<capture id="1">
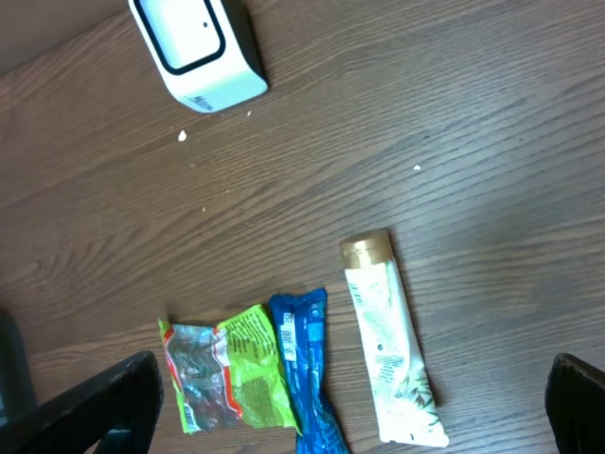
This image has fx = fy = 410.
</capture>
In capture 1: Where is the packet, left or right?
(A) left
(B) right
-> B
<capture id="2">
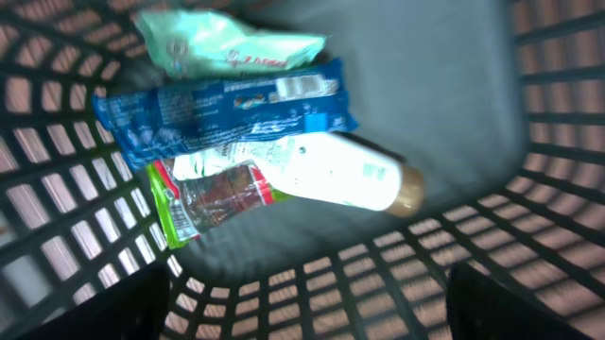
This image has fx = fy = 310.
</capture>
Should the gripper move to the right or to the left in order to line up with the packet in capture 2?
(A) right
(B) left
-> B
